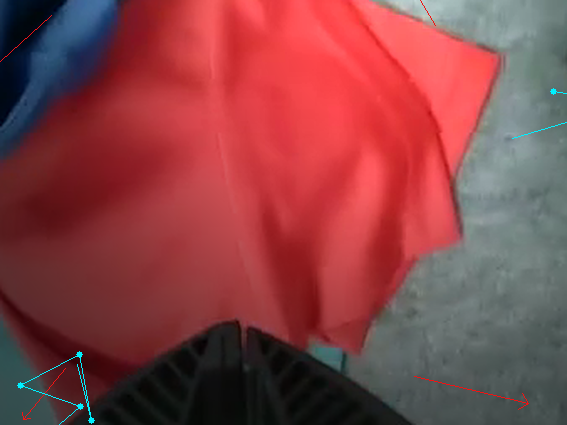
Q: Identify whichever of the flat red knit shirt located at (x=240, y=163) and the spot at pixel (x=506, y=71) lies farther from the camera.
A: The spot at pixel (x=506, y=71) is farther.
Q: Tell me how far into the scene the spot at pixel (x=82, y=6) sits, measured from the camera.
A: Somewhere near 19.8cm.
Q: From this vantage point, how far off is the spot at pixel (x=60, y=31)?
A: 19.5cm or so.
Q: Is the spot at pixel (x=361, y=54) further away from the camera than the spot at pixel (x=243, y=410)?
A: Yes
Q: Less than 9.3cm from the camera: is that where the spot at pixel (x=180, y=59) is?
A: No
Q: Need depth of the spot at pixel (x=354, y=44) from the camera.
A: Maybe 24.7cm.
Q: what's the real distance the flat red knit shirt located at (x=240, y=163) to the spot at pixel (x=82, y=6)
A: I get 5.9cm.
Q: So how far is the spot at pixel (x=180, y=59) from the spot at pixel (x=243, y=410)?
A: Just about 13.4cm.
